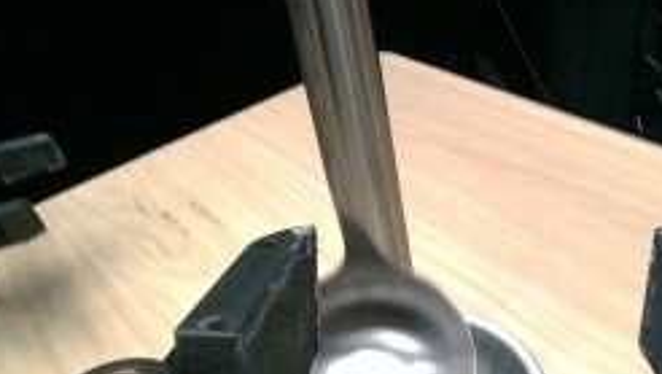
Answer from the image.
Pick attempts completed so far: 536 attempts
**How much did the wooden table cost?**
The photo can't tell us what the table cost.

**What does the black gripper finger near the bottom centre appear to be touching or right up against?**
It appears to be up against a shiny metal utensil with a rounded bowl.

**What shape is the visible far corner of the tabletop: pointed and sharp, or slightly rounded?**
The far corner of the tabletop is slightly rounded.

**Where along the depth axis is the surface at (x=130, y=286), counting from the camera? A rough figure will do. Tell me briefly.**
About 46 cm.

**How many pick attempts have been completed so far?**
So far, 536 pick attempts have been completed.

